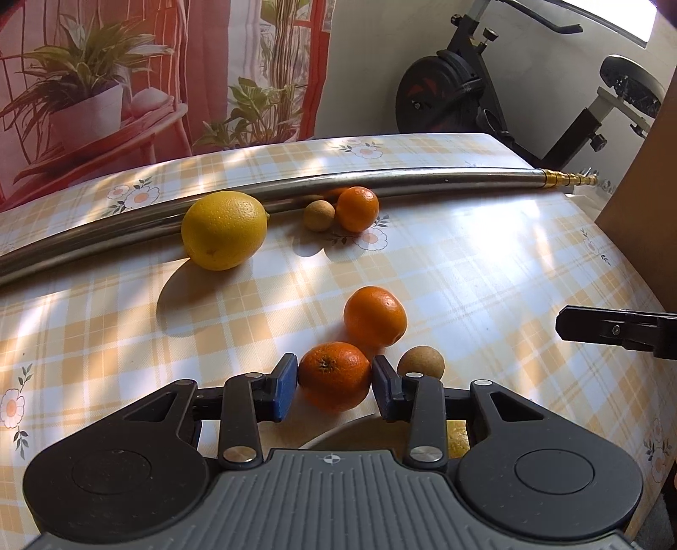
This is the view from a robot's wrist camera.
Point (x=480, y=202) — depth (inches)? Tell me briefly. The distance from the camera to point (x=480, y=202) is 12.8 inches.
For this photo, is point (x=251, y=287) or point (x=405, y=119) closer to the camera? Tell me briefly. Looking at point (x=251, y=287) and point (x=405, y=119), what sits nearer the lens is point (x=251, y=287).
What's the range from the camera to point (x=269, y=195) (inches)? Tell me briefly. Measured from the camera, point (x=269, y=195) is 9.5 inches away.
